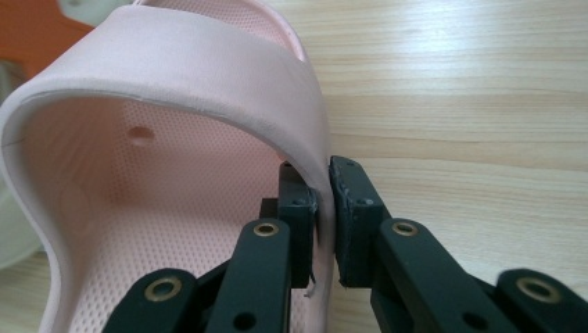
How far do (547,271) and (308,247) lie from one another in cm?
12.3

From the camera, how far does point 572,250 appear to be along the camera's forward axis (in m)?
0.133

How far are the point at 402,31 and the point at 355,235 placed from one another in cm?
19.7

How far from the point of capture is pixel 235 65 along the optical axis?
0.088 metres

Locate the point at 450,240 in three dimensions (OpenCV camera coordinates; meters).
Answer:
(0.077, 0.037, 0.147)

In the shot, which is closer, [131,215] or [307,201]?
[307,201]

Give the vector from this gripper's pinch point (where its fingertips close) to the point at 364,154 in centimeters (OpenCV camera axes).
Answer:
(3.4, -1.3, 6.9)

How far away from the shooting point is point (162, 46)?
3.33 inches

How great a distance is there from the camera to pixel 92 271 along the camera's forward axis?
0.125 meters

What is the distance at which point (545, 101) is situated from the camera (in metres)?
0.168

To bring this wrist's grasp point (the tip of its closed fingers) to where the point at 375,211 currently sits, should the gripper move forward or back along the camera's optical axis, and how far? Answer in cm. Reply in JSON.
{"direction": "back", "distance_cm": 3.7}

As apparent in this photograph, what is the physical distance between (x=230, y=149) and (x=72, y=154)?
0.257ft

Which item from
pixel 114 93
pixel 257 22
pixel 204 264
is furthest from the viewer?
pixel 257 22

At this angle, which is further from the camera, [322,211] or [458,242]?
[458,242]

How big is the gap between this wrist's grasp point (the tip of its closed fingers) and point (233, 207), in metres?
0.072

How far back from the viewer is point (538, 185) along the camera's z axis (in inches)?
5.85

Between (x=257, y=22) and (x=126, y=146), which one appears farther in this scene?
(x=257, y=22)

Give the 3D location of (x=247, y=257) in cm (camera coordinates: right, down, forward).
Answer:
(-0.9, 1.9, 6.2)

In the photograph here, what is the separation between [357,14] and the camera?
9.58 inches

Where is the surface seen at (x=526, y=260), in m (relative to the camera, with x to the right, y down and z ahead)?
(0.106, 0.043, 0.136)

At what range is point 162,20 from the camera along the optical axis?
3.69 inches

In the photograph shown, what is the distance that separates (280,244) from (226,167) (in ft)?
0.378

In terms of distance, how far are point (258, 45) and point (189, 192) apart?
9.7 centimetres

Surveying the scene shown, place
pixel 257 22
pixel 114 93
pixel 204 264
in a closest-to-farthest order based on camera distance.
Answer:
pixel 114 93, pixel 204 264, pixel 257 22

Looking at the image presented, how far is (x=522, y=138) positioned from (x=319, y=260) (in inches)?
5.54

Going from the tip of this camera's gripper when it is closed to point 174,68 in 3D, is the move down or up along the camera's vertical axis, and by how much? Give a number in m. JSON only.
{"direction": "up", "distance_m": 0.032}

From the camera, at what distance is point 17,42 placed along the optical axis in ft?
0.515
